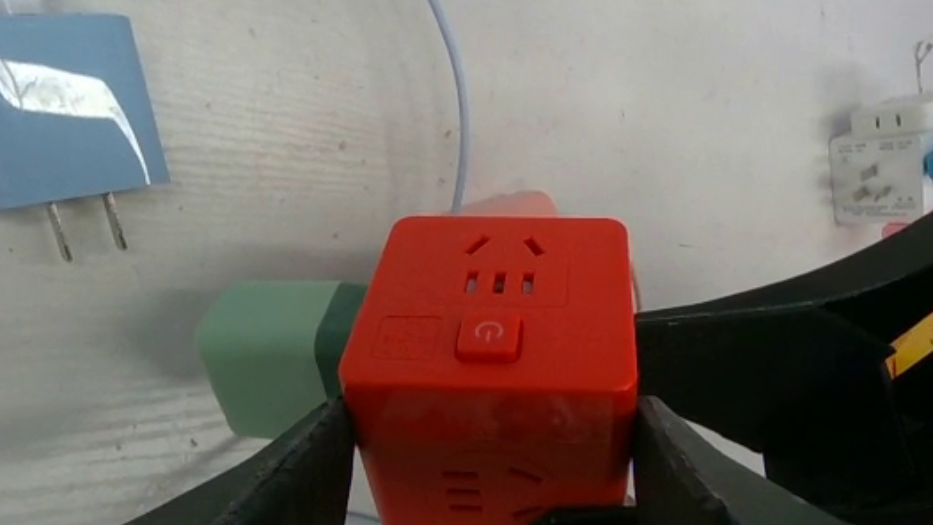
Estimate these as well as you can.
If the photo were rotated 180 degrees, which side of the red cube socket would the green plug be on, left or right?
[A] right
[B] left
A
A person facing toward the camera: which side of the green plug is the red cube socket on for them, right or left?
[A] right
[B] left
B
